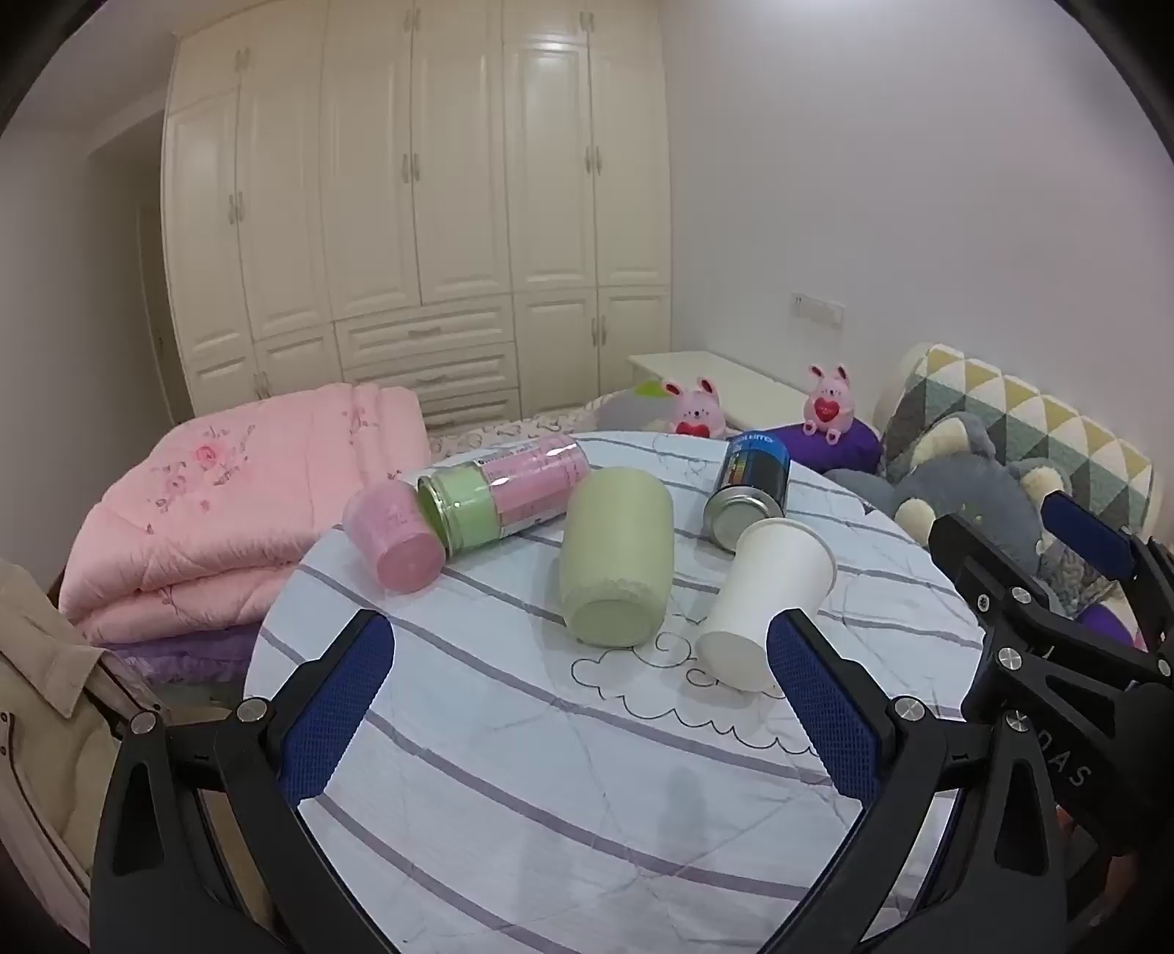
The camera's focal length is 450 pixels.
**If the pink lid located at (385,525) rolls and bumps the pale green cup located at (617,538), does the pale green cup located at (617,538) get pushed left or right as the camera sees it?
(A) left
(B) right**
(B) right

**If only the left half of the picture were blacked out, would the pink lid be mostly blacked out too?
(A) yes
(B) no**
(A) yes

